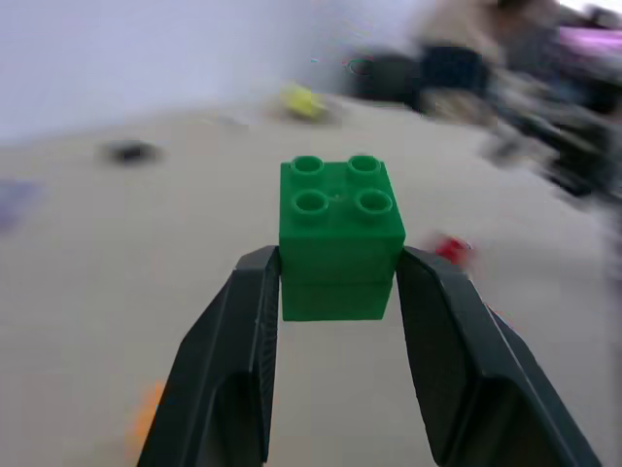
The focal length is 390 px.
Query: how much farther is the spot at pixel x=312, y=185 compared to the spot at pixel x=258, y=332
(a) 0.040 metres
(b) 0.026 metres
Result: a
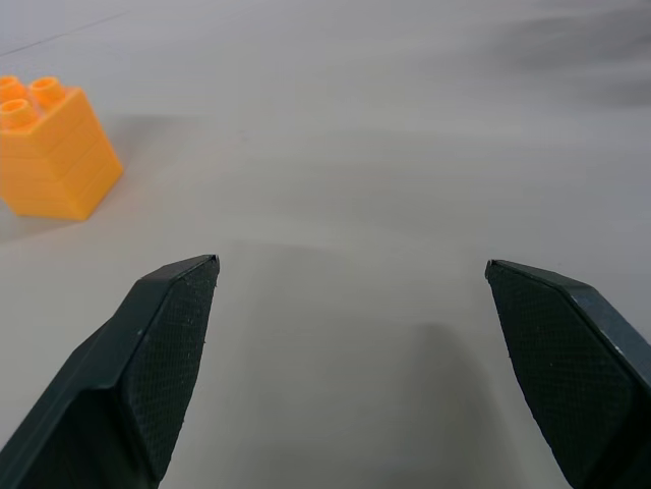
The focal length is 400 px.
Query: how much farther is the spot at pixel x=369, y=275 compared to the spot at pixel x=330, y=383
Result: 0.022 metres
